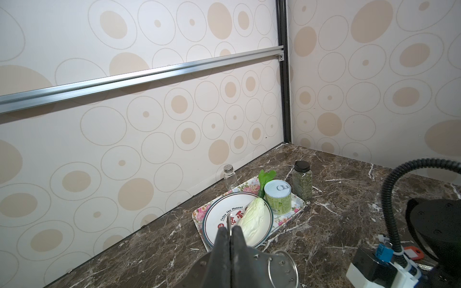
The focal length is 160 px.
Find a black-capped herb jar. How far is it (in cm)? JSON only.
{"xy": [301, 171], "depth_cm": 46.1}
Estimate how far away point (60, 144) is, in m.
0.41
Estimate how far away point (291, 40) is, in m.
0.73
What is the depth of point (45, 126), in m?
0.39
